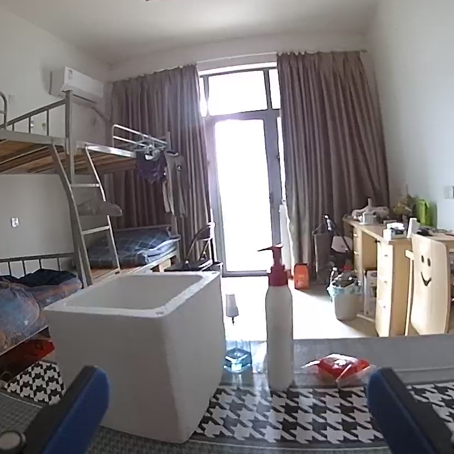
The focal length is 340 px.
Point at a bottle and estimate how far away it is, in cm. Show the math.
Location: (280, 305)
Endpoints: (277, 245), (280, 389)
Apparent size = sqrt((280 - 277)^2 + (389 - 245)^2) = 144 px
True size: about 19.9 cm
Distance = focal length * true size / apparent size = 340 * 19.9 / 144 = 47.0 cm
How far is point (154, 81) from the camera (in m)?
3.668
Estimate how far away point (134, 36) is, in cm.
310.4
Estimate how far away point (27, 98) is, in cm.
244.1
